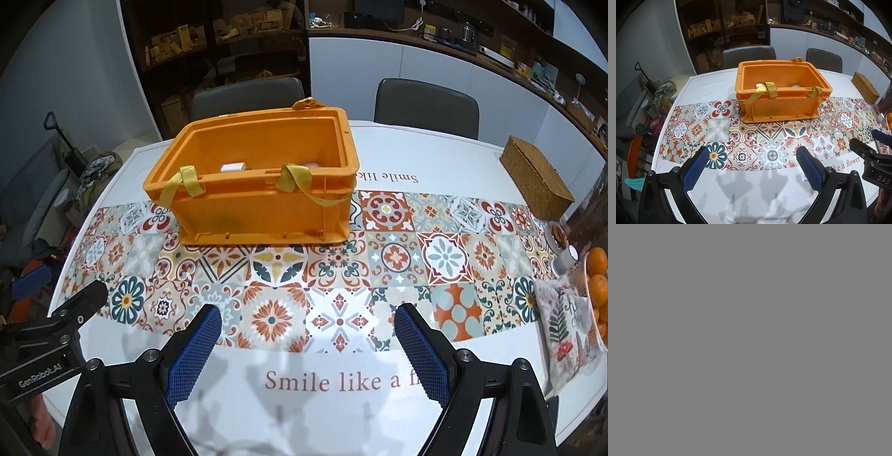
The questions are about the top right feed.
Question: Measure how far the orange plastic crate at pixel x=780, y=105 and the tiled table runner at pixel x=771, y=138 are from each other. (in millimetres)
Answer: ~107 mm

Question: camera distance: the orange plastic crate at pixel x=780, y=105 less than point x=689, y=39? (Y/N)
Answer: Y

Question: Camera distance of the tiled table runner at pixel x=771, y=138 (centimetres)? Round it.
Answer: ~33 cm

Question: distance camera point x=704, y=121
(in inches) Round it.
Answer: ~15 in

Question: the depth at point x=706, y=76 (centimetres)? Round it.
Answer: ~61 cm

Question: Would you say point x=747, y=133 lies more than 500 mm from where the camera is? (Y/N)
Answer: N

